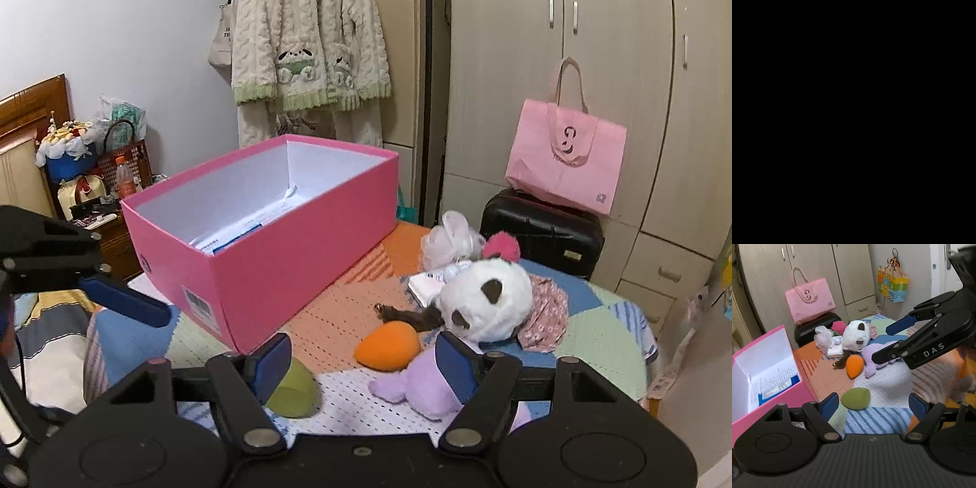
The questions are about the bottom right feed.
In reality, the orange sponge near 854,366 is 40 mm wide.
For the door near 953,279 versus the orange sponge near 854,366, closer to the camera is the orange sponge.
